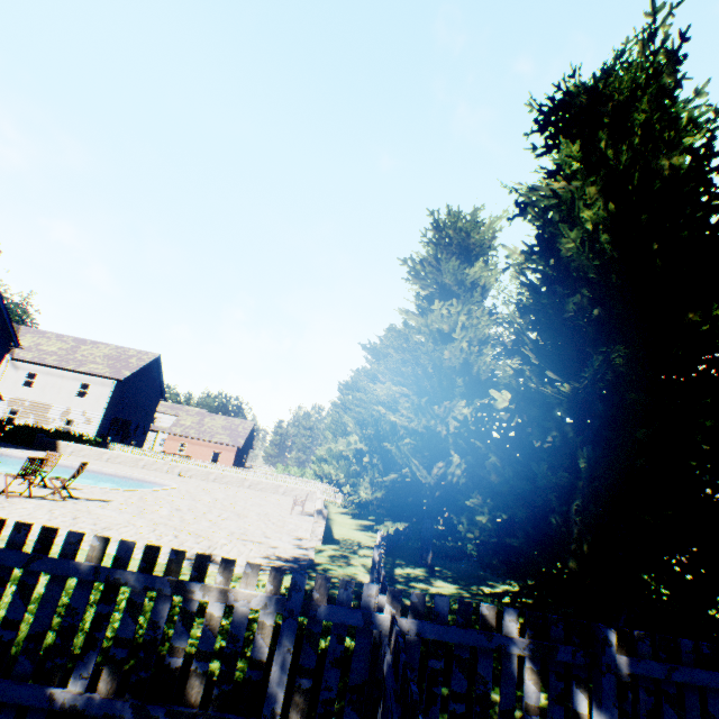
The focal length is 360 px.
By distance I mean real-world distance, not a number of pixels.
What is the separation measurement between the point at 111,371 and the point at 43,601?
40.0 meters

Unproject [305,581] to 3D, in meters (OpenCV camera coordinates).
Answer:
(-0.44, 1.80, 2.92)

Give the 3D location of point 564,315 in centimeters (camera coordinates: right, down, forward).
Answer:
(361, -78, 632)

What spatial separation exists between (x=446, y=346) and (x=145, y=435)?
42909 millimetres

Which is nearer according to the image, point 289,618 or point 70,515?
point 289,618

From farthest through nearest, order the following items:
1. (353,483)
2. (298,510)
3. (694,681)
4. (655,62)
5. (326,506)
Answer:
(326,506)
(298,510)
(353,483)
(655,62)
(694,681)

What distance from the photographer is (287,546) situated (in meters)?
10.3

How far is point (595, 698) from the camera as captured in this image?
2.97 m

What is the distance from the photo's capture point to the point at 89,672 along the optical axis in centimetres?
267

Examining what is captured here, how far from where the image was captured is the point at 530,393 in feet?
17.9

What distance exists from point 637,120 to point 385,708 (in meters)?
9.42

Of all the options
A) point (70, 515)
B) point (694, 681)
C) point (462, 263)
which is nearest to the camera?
point (694, 681)

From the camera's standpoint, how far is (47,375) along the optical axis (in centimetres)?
3459

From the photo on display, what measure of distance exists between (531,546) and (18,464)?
87.7 feet

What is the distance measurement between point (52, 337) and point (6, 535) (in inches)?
1686

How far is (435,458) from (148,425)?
41.7 metres

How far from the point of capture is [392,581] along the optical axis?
29.5 feet

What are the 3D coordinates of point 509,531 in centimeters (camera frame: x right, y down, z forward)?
(233, 268, 558)

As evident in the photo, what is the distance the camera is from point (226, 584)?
9.60 feet

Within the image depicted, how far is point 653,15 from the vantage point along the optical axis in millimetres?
6820

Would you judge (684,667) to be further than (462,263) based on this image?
No

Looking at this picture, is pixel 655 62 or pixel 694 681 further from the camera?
pixel 655 62

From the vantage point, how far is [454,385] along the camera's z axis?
38.3ft
